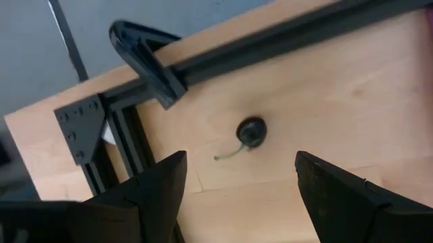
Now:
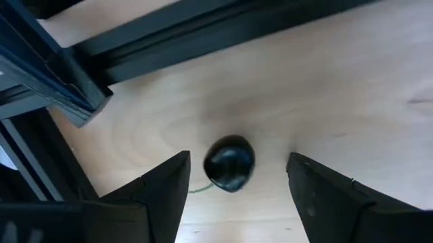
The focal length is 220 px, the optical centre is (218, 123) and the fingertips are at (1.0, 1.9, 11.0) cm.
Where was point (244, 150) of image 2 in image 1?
[259, 124]
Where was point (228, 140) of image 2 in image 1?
[249, 119]
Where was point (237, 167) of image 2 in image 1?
[256, 133]
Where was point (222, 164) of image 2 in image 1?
[247, 132]
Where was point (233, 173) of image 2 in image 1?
[254, 136]
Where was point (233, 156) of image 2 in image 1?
[253, 127]
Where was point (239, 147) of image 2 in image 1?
[256, 122]
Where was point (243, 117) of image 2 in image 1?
[259, 104]
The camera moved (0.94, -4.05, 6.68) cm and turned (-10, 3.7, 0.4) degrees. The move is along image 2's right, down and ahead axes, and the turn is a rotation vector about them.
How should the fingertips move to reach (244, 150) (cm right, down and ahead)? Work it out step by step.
In image 1: (259, 124)
Lens distortion: small
With the camera's turn undone = (259, 124) rotated by (10, -3.7, -0.4) degrees = (245, 85)
Disparity in y = 85 - 150 = -65 px
Pixels from centre = 85 - 123 = -38 px
Depth = (focal length * move down - pixels from centre * move ahead) / disparity = (220 * (-4.05) - (-38) * 6.68) / (-65) = (-891 - (-253.84)) / (-65) = -637.16 / (-65) = 9.8 cm
Right of the camera = (x - centre x) * depth / focal length = (244 - 218) * 9.8 / 220 = 1.2 cm
Down from the camera = (y - centre y) * depth / focal length = (150 - 123) * 9.8 / 220 = 1.2 cm
Offset = (right, down, depth) - fingertips = (1.2, 1.2, 9.8) - (1.0, 1.9, 11.0) = (0.2, -0.7, -1.2) cm
Between the fingers? maybe
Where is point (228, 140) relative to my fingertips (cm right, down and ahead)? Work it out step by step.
In image 1: (249, 119)
Lens distortion: small
With the camera's turn undone = (249, 119) rotated by (10, -3.7, -0.4) degrees = (235, 80)
Disparity in y = 80 - 140 = -60 px
Pixels from centre = 80 - 123 = -43 px
Depth = (focal length * move down - pixels from centre * move ahead) / disparity = (220 * (-4.05) - (-43) * 6.68) / (-60) = (-891 - (-287.24)) / (-60) = -603.76 / (-60) = 10.1 cm
Right of the camera = (x - centre x) * depth / focal length = (228 - 218) * 10.1 / 220 = 0.5 cm
Down from the camera = (y - centre y) * depth / focal length = (140 - 123) * 10.1 / 220 = 0.8 cm
Offset = (right, down, depth) - fingertips = (0.5, 0.8, 10.1) - (1.0, 1.9, 11.0) = (-0.5, -1.1, -0.9) cm
Between the fingers? maybe
